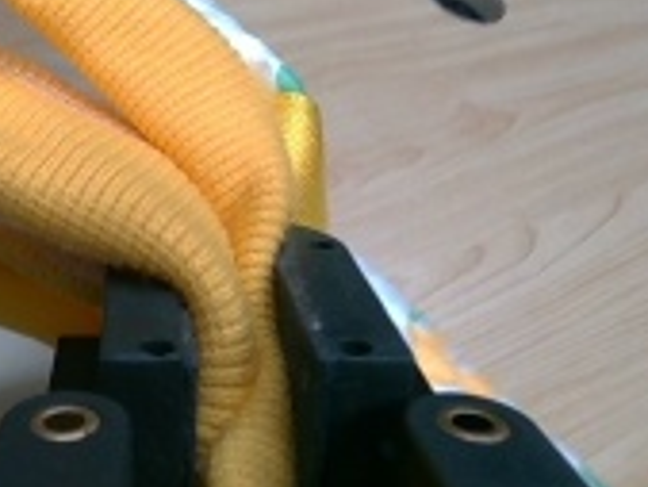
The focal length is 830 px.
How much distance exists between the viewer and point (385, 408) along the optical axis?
0.269ft

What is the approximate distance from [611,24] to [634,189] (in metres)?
0.140

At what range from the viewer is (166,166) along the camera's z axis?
0.097 meters

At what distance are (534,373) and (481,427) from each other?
11.28 inches

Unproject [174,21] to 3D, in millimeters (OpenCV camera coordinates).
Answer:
(-20, -29, 108)

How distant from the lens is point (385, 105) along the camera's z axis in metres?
0.422

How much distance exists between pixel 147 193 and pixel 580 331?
1.031 ft

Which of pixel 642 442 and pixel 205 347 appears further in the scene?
pixel 642 442

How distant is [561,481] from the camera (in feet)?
0.227

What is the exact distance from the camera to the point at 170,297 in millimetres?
89

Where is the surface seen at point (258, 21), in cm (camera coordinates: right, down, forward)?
(-3.4, -11.4, 42.8)

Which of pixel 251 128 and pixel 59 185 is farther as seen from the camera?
pixel 251 128

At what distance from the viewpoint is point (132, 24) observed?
0.105 m

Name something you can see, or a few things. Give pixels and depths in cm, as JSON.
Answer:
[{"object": "garment", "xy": [93, 147], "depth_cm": 9.2}]

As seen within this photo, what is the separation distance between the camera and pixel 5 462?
0.063 metres

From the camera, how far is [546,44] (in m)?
0.505

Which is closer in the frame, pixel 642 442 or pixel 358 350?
pixel 358 350

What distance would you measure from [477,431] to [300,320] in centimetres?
2.1
